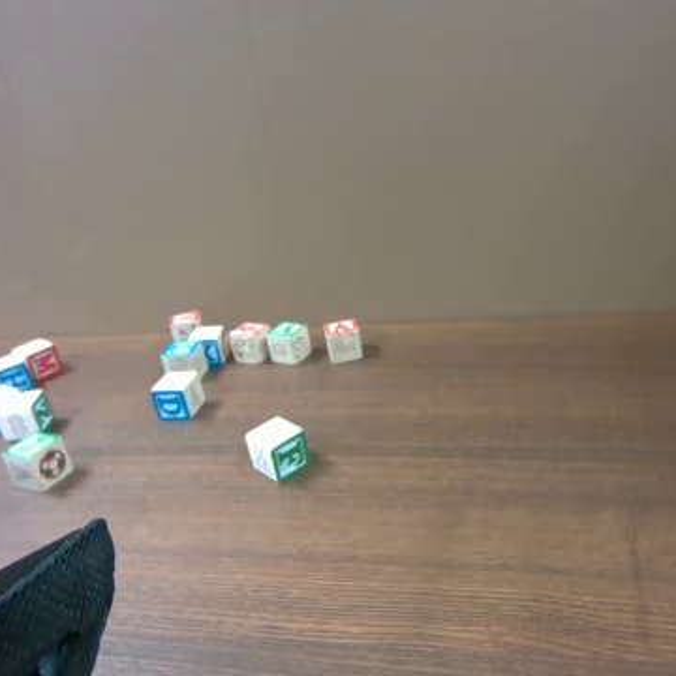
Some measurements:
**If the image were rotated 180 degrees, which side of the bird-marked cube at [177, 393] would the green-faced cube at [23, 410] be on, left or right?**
right

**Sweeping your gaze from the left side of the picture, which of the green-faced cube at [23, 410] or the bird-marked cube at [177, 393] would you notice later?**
the bird-marked cube

